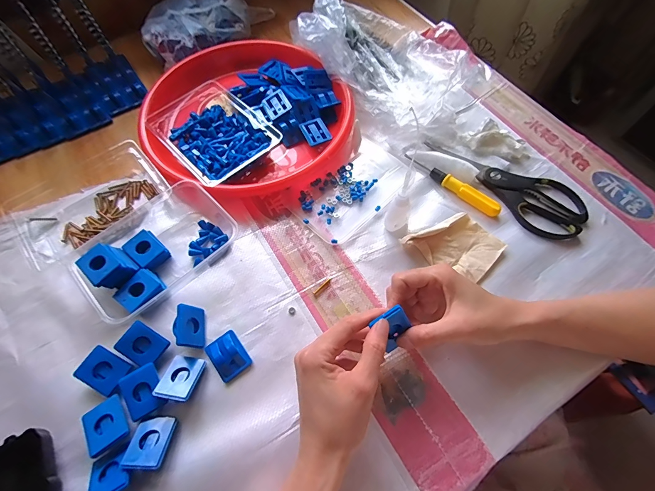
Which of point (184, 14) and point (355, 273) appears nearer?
point (355, 273)

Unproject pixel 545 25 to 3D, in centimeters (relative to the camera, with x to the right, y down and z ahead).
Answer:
(76.0, -76.6, 111.6)

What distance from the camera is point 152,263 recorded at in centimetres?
38.9

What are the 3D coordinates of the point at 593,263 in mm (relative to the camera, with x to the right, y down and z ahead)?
(323, 22, 386)

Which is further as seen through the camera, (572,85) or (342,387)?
(572,85)

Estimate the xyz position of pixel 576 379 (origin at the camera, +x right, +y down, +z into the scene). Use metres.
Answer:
(0.251, 0.135, 0.320)

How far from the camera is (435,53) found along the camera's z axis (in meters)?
0.487

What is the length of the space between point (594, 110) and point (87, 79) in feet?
6.378

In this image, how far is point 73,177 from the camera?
18.31 inches

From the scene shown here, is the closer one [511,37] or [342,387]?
[342,387]

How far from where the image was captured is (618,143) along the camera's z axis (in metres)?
1.479

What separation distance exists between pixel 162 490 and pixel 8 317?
26.7cm

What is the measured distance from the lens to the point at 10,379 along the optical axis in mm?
345

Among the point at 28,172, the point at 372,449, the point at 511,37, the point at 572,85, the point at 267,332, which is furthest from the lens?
the point at 572,85

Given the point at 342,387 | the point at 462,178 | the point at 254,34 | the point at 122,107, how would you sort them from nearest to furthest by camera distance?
1. the point at 342,387
2. the point at 462,178
3. the point at 122,107
4. the point at 254,34

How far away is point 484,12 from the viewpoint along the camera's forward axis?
3.360ft

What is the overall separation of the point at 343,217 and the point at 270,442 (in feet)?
0.863

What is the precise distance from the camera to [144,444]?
29.9cm

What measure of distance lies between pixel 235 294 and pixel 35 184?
0.340 m

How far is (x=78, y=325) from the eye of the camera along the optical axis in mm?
369

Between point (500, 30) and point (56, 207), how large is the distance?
131.7 cm

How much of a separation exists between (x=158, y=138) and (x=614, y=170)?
2.078 feet

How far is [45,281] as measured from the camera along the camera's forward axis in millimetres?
392
